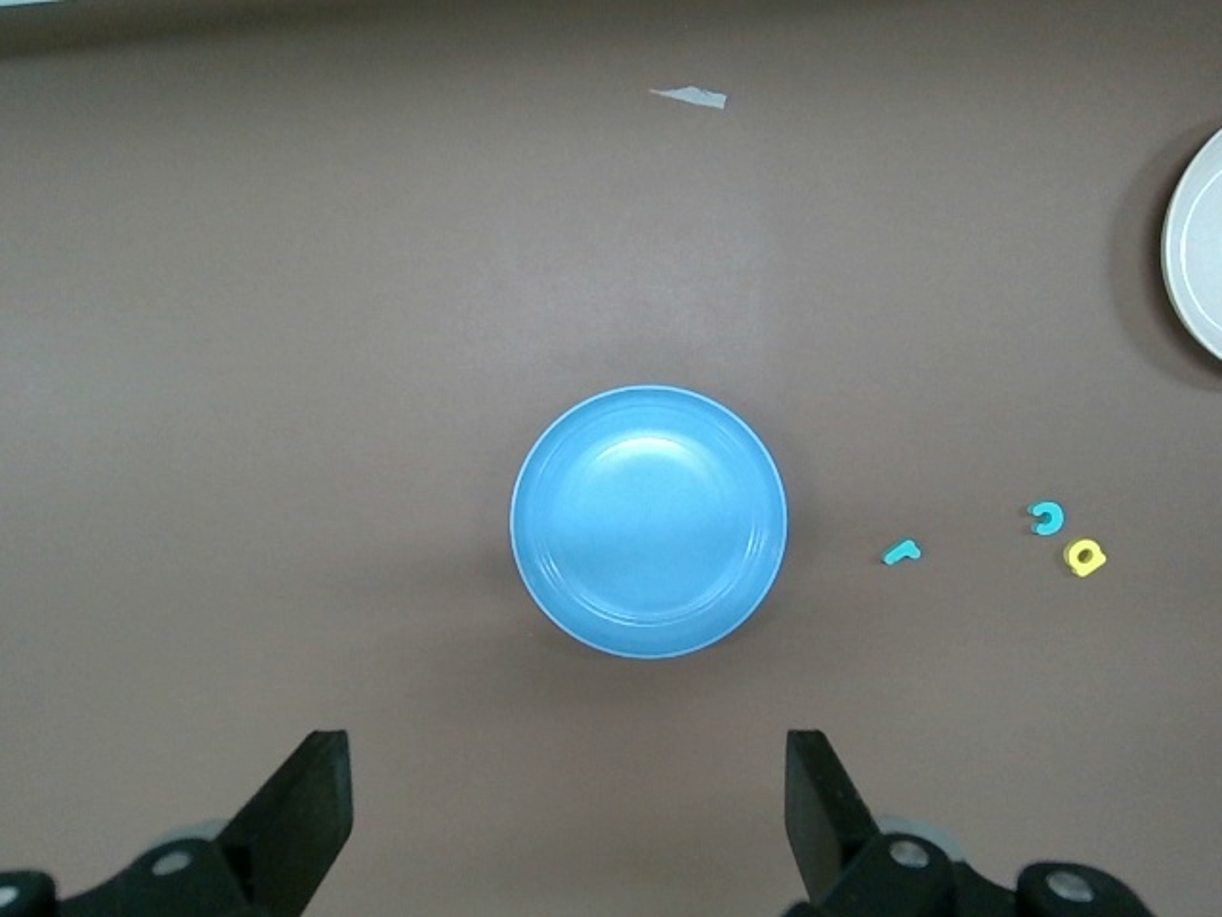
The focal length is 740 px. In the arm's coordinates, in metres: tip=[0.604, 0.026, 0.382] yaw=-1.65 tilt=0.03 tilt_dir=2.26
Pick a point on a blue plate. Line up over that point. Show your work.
Blue plate: pixel (646, 514)
Spot straight below the gripper: (615, 494)
Error right in the picture ≈ 0.022 m
Error up in the picture ≈ -0.015 m
Picture right, in the arm's axes = (cos(yaw), sin(yaw)) = (cos(-1.65), sin(-1.65)) = (-0.079, -0.997)
Picture up, in the arm's axes = (-sin(yaw), cos(yaw)) = (0.997, -0.079)
Move = error right × picture right + error up × picture up = 0.022 × (-0.079, -0.997) + (-0.015) × (0.997, -0.079) = (-0.017, -0.021) m
New position = tip + move = (0.604, 0.026) + (-0.017, -0.021) = (0.587, 0.005) m
Length of the move = √((-0.017)² + (-0.021)²) = 0.027 m
Already lined up (within 0.02 m)? 0.027 ≥ 0.02, so no
